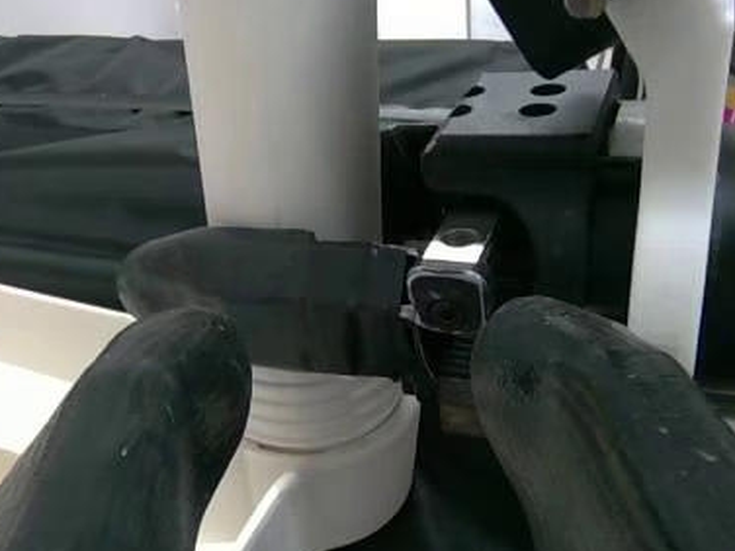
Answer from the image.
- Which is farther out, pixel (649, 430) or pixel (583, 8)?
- Pixel (583, 8).
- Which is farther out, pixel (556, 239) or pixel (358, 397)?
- Pixel (358, 397).
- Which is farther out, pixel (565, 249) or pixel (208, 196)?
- Pixel (208, 196).
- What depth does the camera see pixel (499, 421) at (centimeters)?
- About 9.2 centimeters.
